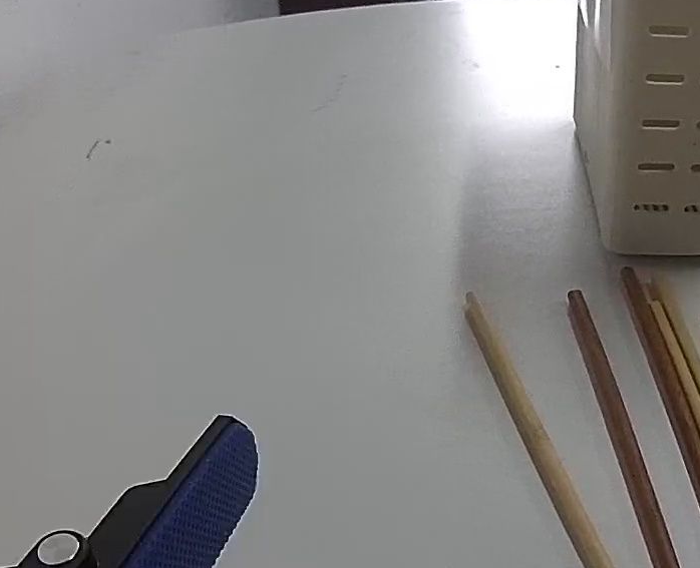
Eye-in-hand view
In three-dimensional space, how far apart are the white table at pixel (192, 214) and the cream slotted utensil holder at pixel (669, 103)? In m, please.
0.280 meters
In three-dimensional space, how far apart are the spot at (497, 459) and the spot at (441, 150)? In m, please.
0.251 meters
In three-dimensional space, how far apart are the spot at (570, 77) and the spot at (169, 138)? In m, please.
0.356 meters
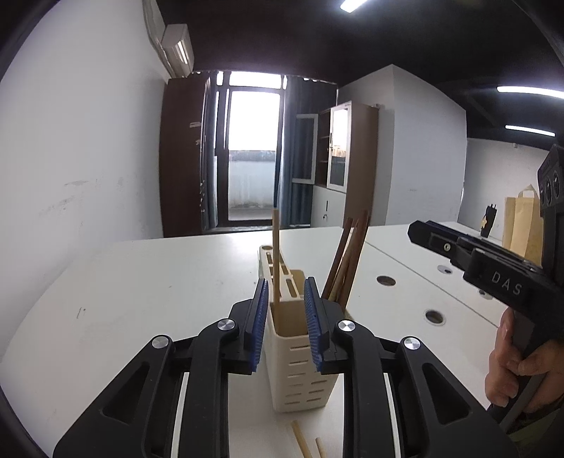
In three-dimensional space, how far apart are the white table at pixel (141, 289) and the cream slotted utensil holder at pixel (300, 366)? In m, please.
0.451 meters
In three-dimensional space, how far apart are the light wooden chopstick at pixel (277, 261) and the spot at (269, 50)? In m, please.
3.089 meters
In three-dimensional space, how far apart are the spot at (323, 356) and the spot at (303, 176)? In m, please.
3.172 meters
